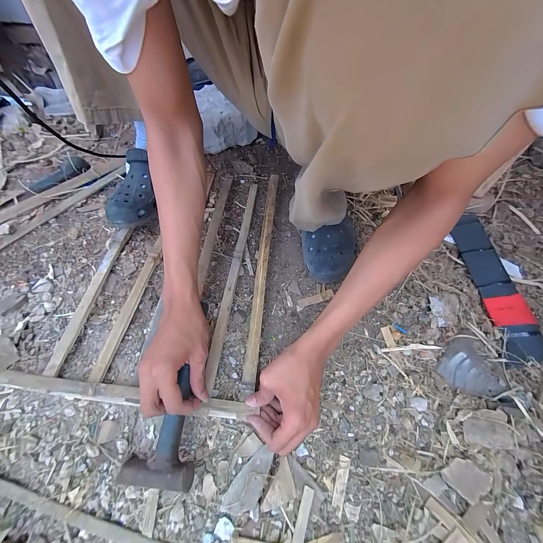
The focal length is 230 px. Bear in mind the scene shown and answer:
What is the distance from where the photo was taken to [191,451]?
32.2cm

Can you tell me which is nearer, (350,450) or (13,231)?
(350,450)

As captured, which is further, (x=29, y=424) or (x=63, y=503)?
(x=29, y=424)

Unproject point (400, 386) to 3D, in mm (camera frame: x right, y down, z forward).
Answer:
(203, 182, 361)

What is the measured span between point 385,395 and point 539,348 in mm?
255

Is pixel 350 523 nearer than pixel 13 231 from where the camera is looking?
Yes

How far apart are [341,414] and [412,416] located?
10.7cm

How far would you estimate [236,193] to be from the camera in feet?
1.883

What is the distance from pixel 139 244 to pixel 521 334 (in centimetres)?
72.6

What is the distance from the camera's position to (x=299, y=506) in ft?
0.959

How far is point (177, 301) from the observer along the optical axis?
0.319m

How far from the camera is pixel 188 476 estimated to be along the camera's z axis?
261 mm

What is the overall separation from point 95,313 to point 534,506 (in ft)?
2.333

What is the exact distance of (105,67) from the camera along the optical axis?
1.212ft

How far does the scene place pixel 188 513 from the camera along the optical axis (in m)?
0.288

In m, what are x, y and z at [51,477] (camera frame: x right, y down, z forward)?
(-0.285, 0.268, 0.298)

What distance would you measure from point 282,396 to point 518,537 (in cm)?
33.4

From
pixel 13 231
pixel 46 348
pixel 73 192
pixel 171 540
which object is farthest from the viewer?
pixel 73 192

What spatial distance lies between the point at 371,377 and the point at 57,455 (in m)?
0.454

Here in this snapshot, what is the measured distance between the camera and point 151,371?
0.274 m

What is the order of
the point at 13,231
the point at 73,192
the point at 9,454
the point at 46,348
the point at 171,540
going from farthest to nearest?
1. the point at 73,192
2. the point at 13,231
3. the point at 46,348
4. the point at 9,454
5. the point at 171,540

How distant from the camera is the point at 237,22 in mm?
328

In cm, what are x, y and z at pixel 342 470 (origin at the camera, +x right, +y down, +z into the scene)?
(9.9, 27.8, 32.0)
